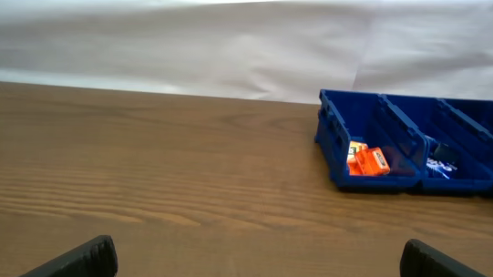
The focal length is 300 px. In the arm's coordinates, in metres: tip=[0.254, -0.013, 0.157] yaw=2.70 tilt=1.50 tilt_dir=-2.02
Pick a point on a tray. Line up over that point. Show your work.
Tray: at (332, 141)
Going straight down, the gripper lands: below the image
Offset right in the image ≈ 0.101 m
Offset up in the image ≈ 0.297 m
Image right, in the arm's axes = (cos(yaw), sin(yaw)) = (cos(2.70), sin(2.70)) = (-0.904, 0.427)
Image up, in the arm's axes = (-sin(yaw), cos(yaw)) = (-0.427, -0.904)
Move = offset right × image right + offset up × image up = 0.101 × (-0.904, 0.427) + 0.297 × (-0.427, -0.904) = (-0.218, -0.225) m
Target = tip + move = (0.254, -0.013) + (-0.218, -0.225) = (0.036, -0.238) m
Distance to move = √((-0.218)² + (-0.225)²) = 0.313 m
Lined up before the move (within 0.02 m)? 0.313 ≥ 0.02, so no
